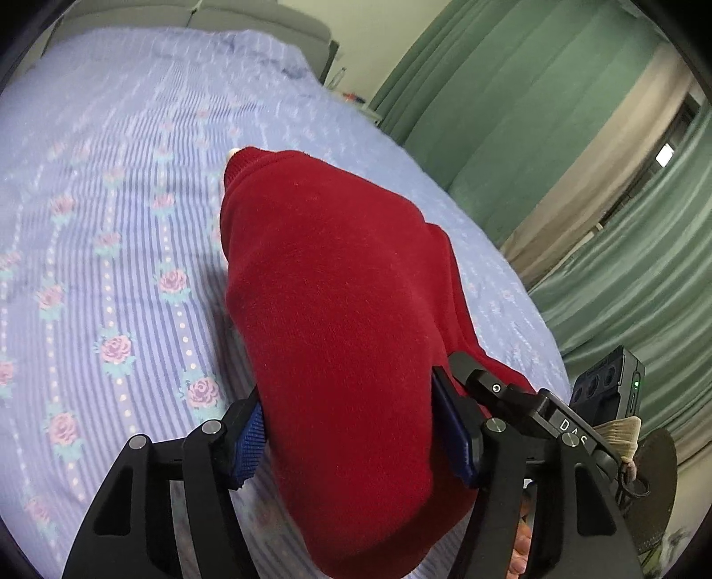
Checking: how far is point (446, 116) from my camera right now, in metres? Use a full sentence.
The distance between the lens and point (446, 116) is 1.327 m.
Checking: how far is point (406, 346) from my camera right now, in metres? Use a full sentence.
The distance between the lens and point (406, 346) is 0.090 m.
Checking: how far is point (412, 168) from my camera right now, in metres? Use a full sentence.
The distance between the lens and point (412, 168) is 0.688 m.
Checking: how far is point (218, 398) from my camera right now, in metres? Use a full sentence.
The distance between the lens and point (218, 398) is 0.149 m.
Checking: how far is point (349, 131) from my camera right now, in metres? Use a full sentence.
The distance between the lens and point (349, 131) is 0.589 m.
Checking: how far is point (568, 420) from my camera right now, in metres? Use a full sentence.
The distance between the lens and point (568, 420) is 0.091 m.
